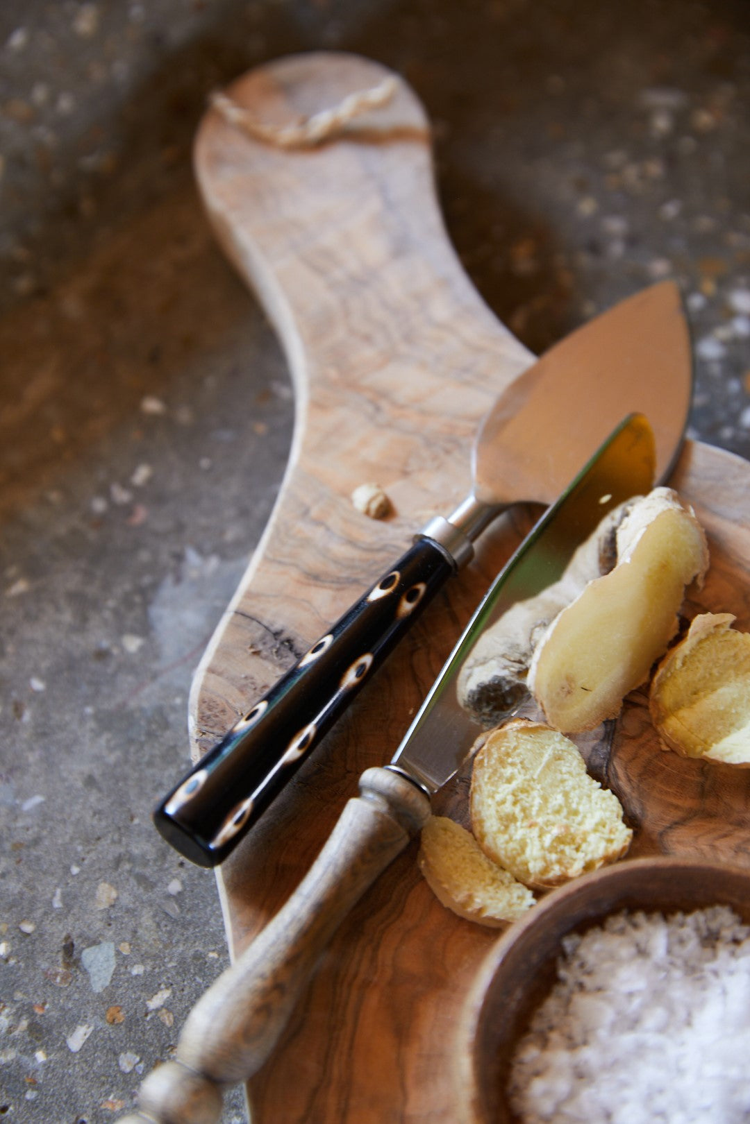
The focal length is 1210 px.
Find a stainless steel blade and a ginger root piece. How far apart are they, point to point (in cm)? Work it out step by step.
Stainless steel blade: pixel (519, 583), depth ≈ 30.8 cm
Ginger root piece: pixel (621, 616), depth ≈ 29.0 cm
Gap across the image ≈ 2.3 cm
Depth gap = 30.8 − 29.0 = 1.8 cm
Straight-line distance = √(gap across the image² + depth gap²) = √(2.3² + 1.8²) = 2.9 cm
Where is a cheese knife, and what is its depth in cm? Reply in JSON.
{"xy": [442, 547], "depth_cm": 30.9}
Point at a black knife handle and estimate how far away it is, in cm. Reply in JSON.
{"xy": [296, 714], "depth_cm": 28.2}
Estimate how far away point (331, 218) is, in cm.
39.5
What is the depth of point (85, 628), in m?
0.360
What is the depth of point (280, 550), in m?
0.326
